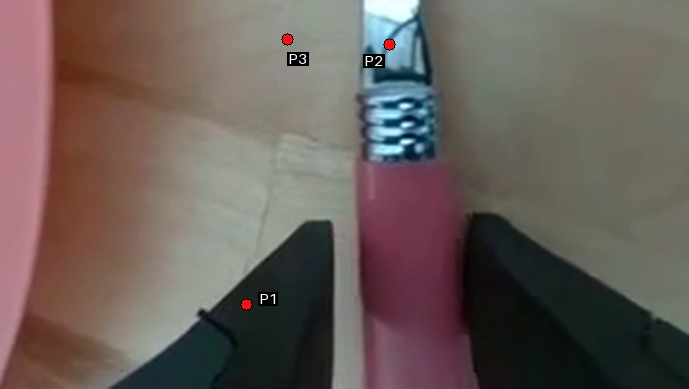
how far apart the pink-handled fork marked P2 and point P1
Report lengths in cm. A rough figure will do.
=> Approximately 4 centimeters.
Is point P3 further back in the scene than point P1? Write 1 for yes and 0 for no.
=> 1
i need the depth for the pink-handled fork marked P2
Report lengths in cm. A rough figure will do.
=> Approximately 9 centimeters.
